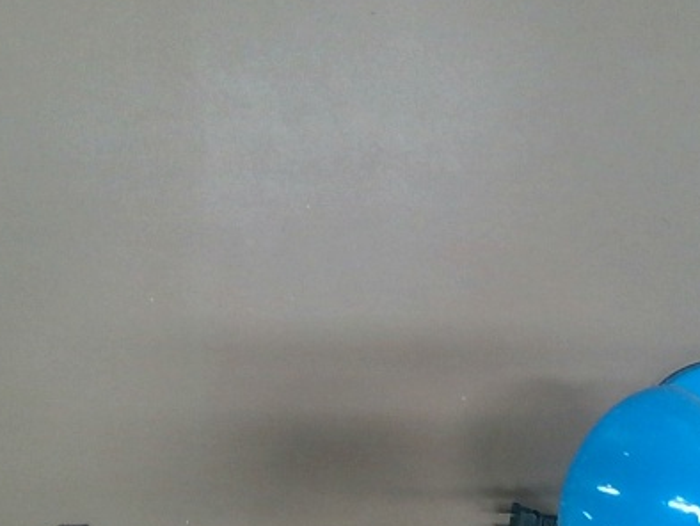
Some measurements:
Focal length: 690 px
What distance separates the spot at pixel (688, 366) from the spot at pixel (0, 489)? Give it in cm. Reply in plain English.
Answer: Straight-line distance, the spot at pixel (688, 366) to the spot at pixel (0, 489): 59.0 centimeters.
Length of the straight line joining the spot at pixel (201, 208) and the spot at pixel (288, 377)? Give it in cm. Reply in plain English.
Answer: Measured in 3D, the distance from the spot at pixel (201, 208) to the spot at pixel (288, 377) is 15.5 centimeters.
So how far away from us is the spot at pixel (31, 347) in this picture? Give it in cm. Reply in plain English.
Answer: The spot at pixel (31, 347) appears at a camera distance of 56.6 centimeters.
Let me check the distance from the spot at pixel (246, 409) to the spot at pixel (31, 347). Give it in cm. Reply in plain English.
Answer: The 3D distance between the spot at pixel (246, 409) and the spot at pixel (31, 347) comes to 18.6 centimeters.
What's the camera's distance to the spot at pixel (688, 366)? Give it in cm. Reply in plain English.
Answer: The spot at pixel (688, 366) has a depth from the camera of 56.8 centimeters.
Quick one: depth of the spot at pixel (29, 400)? Give it in cm. Reply in plain English.
Answer: From the lens, the spot at pixel (29, 400) is about 56.9 centimeters away.
